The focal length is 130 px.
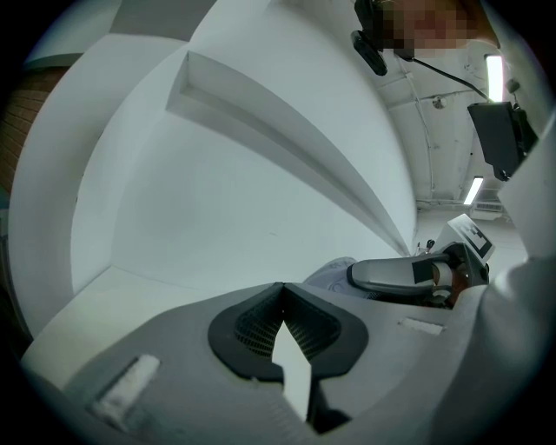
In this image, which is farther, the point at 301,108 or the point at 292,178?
the point at 292,178

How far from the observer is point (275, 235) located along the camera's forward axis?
567 mm

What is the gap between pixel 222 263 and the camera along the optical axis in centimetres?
45.7

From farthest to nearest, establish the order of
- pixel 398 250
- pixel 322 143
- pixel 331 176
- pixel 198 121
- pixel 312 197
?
1. pixel 398 250
2. pixel 331 176
3. pixel 312 197
4. pixel 322 143
5. pixel 198 121

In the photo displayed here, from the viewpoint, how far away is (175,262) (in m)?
0.37

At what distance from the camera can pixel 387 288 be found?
79 millimetres

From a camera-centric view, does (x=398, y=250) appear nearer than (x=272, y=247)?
No

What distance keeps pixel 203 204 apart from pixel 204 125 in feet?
0.96

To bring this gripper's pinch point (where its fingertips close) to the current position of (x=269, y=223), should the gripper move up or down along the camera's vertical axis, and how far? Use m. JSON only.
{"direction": "up", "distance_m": 0.038}

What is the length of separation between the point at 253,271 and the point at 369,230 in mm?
1112

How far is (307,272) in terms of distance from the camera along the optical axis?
68.5 cm

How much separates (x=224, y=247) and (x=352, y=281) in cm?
44.7

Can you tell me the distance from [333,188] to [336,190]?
38mm

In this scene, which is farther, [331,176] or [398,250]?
[398,250]

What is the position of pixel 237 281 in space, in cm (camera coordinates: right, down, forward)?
(-16.8, 24.7, 48.9)

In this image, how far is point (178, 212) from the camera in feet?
1.21

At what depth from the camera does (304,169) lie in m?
0.62

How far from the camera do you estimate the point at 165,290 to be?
340 millimetres

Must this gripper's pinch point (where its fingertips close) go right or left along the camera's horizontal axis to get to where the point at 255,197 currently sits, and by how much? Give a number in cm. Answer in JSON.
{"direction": "left", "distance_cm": 10.0}

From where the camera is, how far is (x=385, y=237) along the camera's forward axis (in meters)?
1.39

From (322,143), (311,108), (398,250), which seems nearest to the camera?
(311,108)

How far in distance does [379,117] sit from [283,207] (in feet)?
4.55

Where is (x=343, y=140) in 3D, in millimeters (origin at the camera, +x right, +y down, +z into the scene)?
(304, -377, 526)

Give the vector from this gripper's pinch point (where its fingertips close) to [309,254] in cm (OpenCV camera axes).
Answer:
(15.6, 13.0, 57.1)

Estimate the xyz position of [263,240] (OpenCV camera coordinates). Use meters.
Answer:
(-0.064, 0.084, 0.539)

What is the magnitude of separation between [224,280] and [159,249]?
0.854 feet

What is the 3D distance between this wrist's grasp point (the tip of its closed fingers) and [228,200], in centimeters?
41.3
